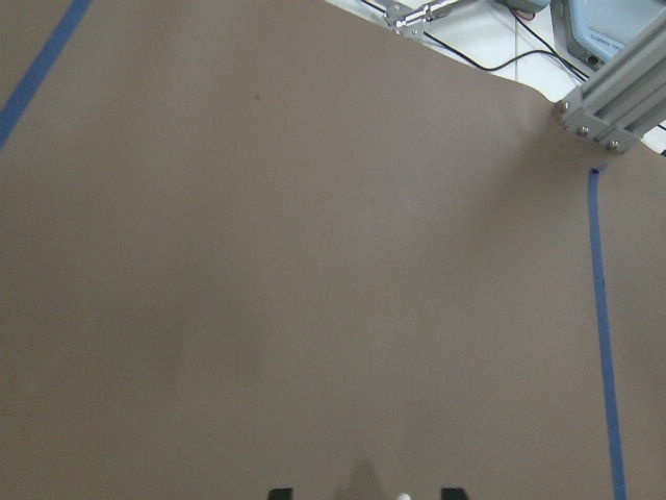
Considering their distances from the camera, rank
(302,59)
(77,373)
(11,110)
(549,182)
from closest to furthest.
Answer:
1. (77,373)
2. (11,110)
3. (302,59)
4. (549,182)

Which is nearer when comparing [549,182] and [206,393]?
[206,393]

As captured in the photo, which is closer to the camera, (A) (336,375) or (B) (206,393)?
(B) (206,393)

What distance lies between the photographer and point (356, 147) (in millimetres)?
334

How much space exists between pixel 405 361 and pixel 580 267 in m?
0.17

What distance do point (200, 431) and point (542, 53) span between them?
2.126 feet

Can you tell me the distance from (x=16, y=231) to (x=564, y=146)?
0.40m

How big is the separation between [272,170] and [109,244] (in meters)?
0.10

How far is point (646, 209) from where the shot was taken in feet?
1.36

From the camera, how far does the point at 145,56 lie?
0.997 feet

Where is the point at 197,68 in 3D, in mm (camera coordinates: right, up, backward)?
(-88, 120, -314)

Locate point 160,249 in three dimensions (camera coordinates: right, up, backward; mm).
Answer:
(-92, 2, -259)

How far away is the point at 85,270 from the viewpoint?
241 mm

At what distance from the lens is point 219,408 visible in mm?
237

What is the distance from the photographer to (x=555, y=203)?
37.9 cm

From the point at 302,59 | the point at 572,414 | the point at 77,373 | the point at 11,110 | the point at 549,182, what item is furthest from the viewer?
the point at 549,182

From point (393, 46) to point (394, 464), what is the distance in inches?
12.12

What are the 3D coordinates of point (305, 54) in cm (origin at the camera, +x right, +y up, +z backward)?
(-2.0, 14.4, -35.1)

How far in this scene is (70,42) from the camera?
29.0 cm

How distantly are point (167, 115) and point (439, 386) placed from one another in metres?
0.23

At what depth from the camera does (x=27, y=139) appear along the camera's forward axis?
0.846 ft

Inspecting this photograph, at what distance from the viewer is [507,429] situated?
0.28m
